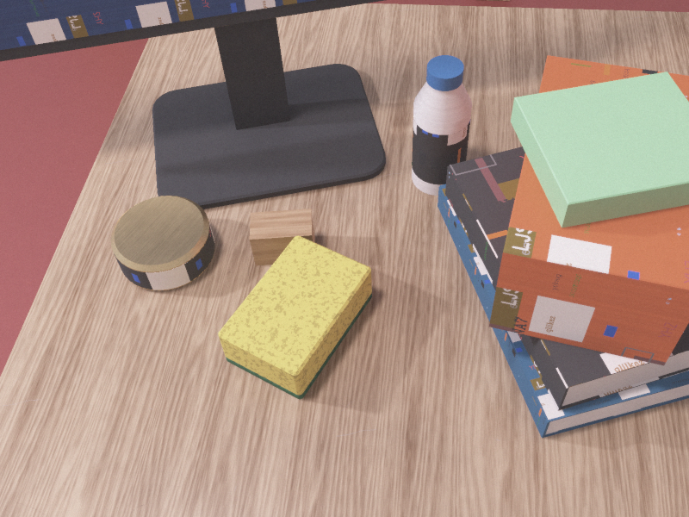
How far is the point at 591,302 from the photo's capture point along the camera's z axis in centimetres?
49.0

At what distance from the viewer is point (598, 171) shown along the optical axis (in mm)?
482

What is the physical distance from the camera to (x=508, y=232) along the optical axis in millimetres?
486

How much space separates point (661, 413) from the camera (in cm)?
56.8

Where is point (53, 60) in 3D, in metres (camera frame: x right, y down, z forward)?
(-0.797, -0.542, 2.090)

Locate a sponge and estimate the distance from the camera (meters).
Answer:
(297, 316), 0.587 meters

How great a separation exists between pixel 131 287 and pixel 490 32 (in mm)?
485

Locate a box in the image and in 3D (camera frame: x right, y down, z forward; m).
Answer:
(608, 146), at (0.171, -0.072, 0.495)

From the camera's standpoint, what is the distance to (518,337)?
22.90 inches

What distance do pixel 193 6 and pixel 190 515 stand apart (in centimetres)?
40.4

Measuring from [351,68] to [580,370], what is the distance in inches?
16.93

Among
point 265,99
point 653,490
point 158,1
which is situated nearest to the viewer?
point 653,490

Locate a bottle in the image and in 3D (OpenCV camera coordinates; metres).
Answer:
(440, 123), at (0.080, -0.113, 0.639)

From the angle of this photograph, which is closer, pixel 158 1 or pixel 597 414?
pixel 597 414

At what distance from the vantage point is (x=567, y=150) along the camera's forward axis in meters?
0.495

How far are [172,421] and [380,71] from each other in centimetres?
43.8

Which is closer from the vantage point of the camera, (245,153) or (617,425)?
(617,425)

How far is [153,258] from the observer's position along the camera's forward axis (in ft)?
2.087

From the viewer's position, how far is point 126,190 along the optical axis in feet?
2.405

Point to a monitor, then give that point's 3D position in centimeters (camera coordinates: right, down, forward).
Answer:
(201, 117), at (-14.5, -14.3, 77.6)

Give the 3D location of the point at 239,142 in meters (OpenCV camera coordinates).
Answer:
(-0.103, -0.114, 0.751)
